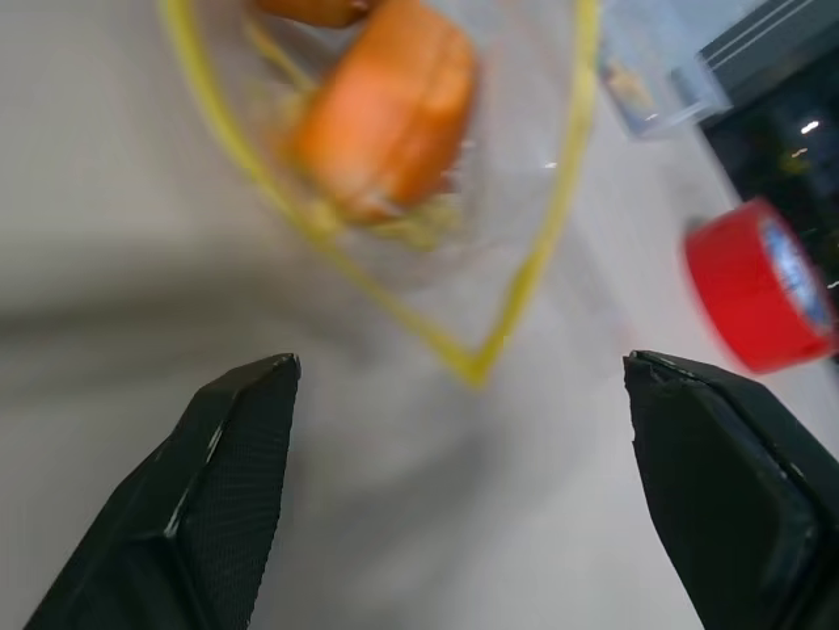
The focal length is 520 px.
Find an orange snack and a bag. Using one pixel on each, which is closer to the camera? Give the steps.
Orange snack: at (376, 138), depth ≈ 12.8 cm
Bag: at (450, 248), depth ≈ 16.5 cm
Comparison: 12.8 < 16.5
Closer to the camera: orange snack
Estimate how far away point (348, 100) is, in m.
0.126
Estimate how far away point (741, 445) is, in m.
0.064
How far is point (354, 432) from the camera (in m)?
0.117
